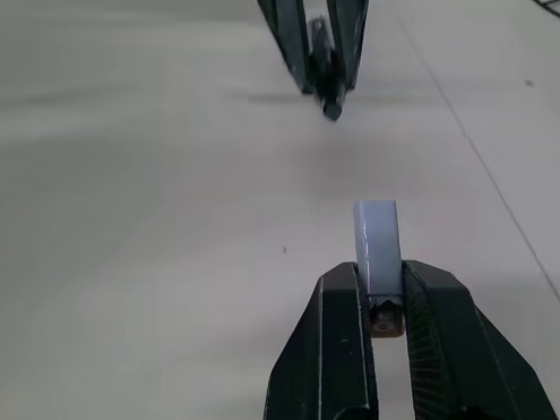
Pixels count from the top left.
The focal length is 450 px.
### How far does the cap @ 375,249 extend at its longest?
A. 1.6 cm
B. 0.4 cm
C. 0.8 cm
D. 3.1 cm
D

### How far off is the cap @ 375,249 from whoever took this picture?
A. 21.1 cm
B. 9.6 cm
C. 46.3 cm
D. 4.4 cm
B

